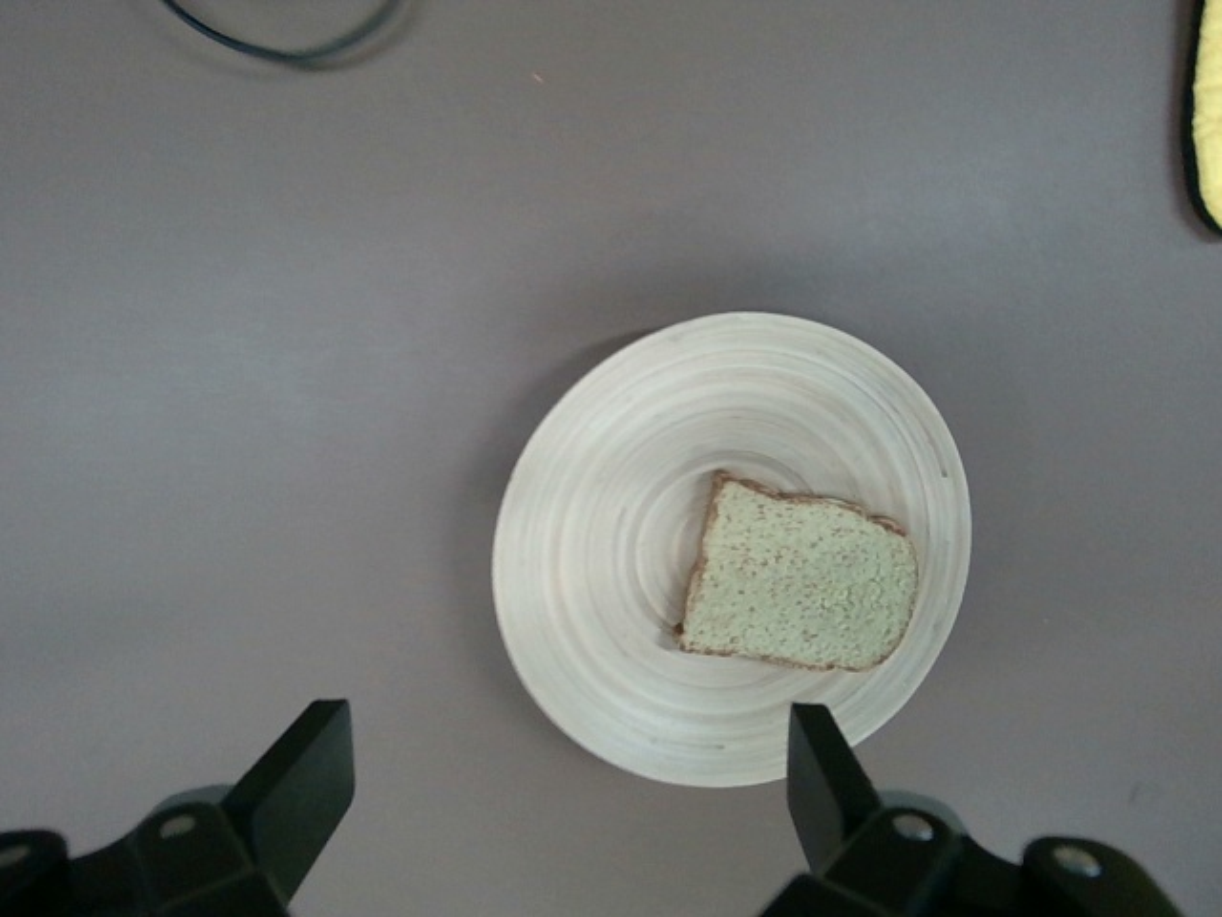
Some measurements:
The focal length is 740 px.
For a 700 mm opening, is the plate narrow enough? Yes.
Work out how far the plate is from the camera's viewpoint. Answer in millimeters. Roughly 456 mm.
